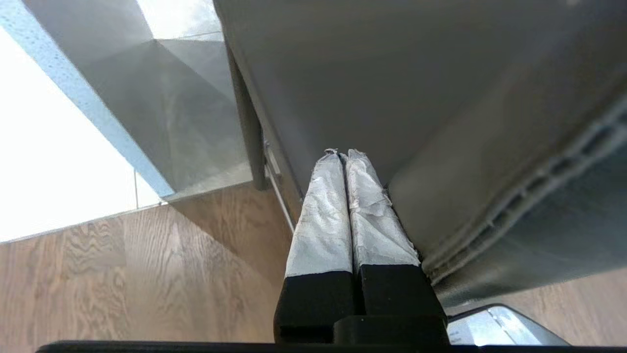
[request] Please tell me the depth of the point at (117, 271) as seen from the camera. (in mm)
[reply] 776 mm.
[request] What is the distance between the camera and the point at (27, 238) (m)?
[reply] 0.793 m.
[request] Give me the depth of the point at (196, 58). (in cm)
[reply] 109.6 cm.
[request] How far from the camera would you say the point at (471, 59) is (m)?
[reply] 0.352 m.
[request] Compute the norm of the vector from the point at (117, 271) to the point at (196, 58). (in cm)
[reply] 72.4 cm.
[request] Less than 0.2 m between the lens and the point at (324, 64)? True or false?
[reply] False.
